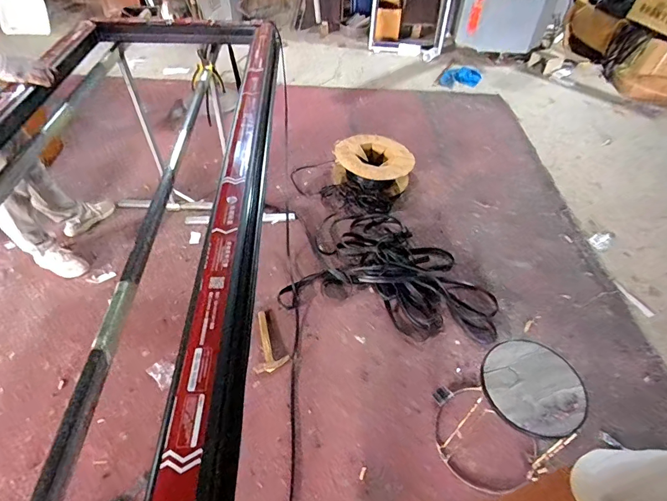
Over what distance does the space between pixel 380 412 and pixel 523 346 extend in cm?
57.8

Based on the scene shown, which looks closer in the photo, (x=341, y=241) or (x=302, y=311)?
(x=302, y=311)

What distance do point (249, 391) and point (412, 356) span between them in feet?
2.204

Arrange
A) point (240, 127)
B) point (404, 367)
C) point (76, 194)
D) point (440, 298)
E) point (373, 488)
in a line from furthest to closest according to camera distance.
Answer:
point (76, 194), point (440, 298), point (404, 367), point (373, 488), point (240, 127)

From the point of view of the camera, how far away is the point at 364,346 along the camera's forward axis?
5.487 feet

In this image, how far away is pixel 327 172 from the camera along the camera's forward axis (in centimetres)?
246.9

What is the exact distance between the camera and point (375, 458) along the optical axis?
1405 millimetres

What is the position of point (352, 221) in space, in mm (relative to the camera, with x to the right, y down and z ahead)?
(101, -153, 2113)

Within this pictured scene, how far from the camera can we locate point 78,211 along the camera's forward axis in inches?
77.50

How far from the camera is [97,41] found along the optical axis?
62.64 inches

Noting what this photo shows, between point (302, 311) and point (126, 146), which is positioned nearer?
point (302, 311)

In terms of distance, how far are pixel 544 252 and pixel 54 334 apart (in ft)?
7.474

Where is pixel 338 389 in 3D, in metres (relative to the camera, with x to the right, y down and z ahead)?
(0.018, 0.536, 1.548)

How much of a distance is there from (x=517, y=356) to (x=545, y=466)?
507 millimetres

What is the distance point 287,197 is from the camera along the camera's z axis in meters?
2.254

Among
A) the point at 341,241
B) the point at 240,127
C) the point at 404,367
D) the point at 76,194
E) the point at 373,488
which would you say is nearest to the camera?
the point at 240,127

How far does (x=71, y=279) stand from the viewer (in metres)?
1.865

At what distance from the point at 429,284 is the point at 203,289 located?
1.325m

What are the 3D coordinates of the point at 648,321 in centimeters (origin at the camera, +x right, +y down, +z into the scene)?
(142.1, 31.8, 180.4)

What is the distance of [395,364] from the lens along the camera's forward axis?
1626 mm

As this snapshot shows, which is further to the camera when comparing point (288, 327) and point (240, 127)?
point (288, 327)

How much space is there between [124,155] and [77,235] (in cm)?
64.8

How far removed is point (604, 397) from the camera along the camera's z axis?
155.9 cm
